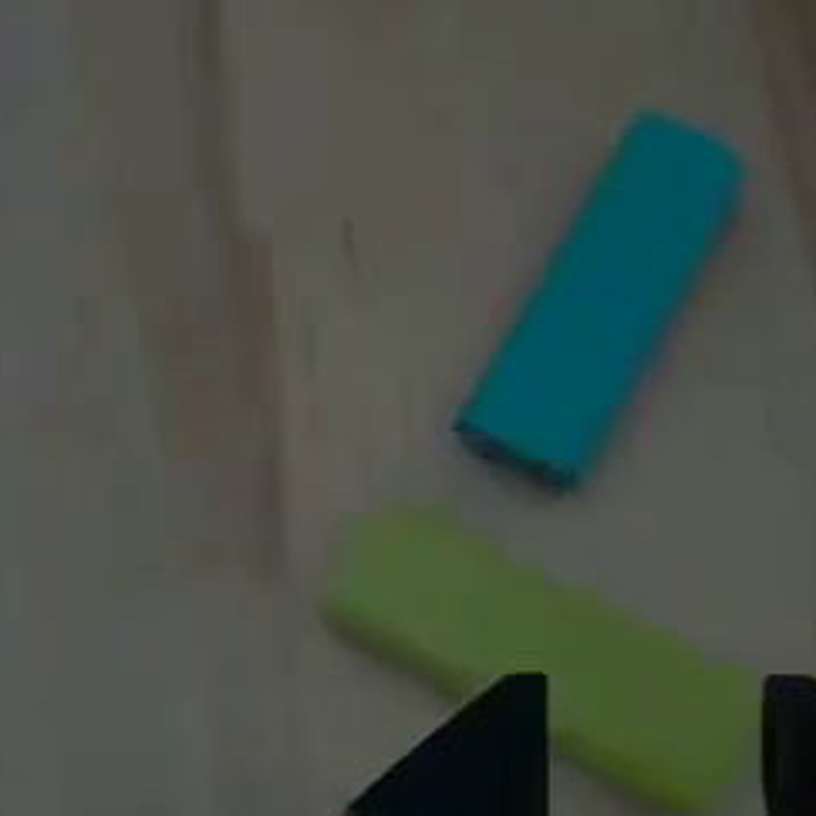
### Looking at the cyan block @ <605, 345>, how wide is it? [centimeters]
Somewhere near 2.6 centimeters.

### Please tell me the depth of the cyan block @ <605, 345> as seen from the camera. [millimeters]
202 millimeters or so.

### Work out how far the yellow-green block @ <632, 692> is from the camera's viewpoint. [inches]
Roughly 7.2 inches from the viewpoint.

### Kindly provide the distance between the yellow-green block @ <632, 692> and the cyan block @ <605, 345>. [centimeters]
It's about 6.4 centimeters.

